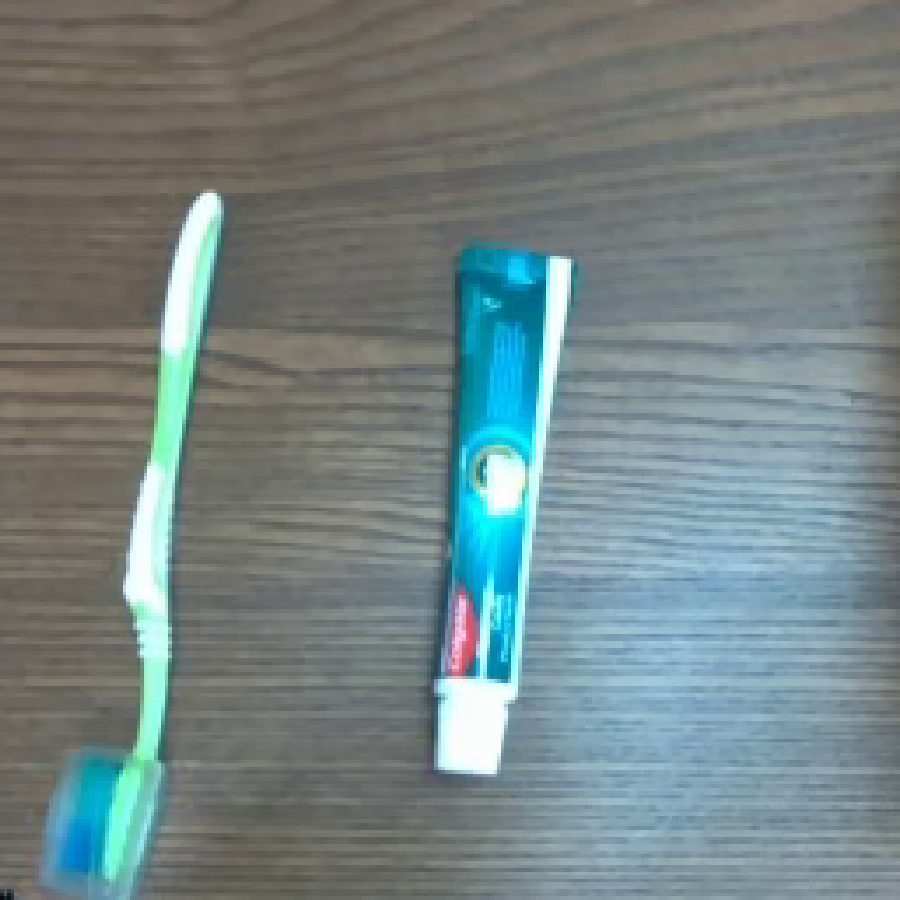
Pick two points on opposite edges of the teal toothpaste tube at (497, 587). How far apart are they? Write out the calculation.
Real size ~ 14.4 cm
Opposite edges: (487, 772), (517, 251)
Apparent size = sqrt((517 - 487)**2 + (772 - 251)**2) = 522 px
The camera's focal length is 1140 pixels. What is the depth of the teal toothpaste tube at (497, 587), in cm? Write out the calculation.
Depth = focal length * real size / apparent size = 1140 * 14.4 / 522 = 31.4 cm
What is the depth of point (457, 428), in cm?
31.5
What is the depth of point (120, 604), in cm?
30.0
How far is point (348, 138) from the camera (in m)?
0.33
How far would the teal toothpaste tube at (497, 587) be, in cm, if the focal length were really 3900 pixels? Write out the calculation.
Depth = focal length * real size / apparent size = 3900 * 14.4 / 522 = 107.6 cm
